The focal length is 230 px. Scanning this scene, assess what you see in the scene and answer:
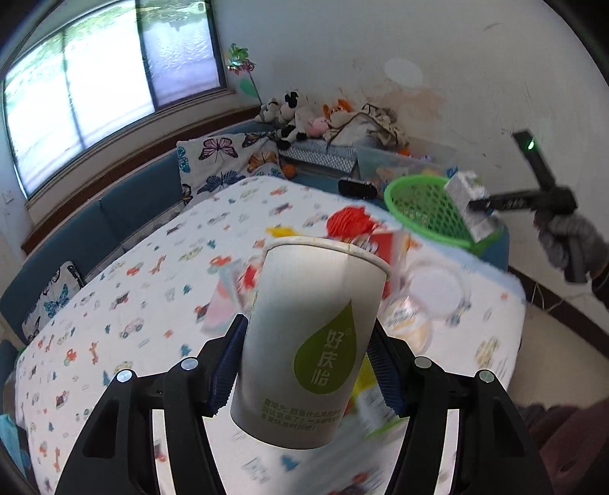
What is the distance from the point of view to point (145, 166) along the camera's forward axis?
3.356 ft

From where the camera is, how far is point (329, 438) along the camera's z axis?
0.268 ft

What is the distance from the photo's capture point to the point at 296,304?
80 millimetres

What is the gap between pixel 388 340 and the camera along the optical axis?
8.9cm

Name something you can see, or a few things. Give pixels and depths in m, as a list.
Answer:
- white paper cup [308, 342]: 0.077 m
- basket [426, 207]: 0.543 m
- table [152, 274]: 0.374 m

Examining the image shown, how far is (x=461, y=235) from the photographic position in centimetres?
51.4

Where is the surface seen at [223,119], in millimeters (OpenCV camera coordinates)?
(-566, -987, 1378)

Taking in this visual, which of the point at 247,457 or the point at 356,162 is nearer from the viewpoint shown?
the point at 247,457

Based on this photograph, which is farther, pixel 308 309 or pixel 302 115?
pixel 302 115

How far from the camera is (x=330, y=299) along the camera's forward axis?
0.078m

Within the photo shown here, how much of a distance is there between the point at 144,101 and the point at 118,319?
1.920 meters

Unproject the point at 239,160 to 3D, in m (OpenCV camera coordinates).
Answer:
(-0.345, -0.527, 1.146)

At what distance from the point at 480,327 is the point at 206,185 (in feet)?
3.969

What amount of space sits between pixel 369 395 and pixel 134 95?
7.257ft

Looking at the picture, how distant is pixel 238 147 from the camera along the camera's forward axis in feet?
3.758

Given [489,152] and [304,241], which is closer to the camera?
[304,241]

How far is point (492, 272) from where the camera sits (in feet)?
0.889

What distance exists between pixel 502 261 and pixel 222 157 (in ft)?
4.483
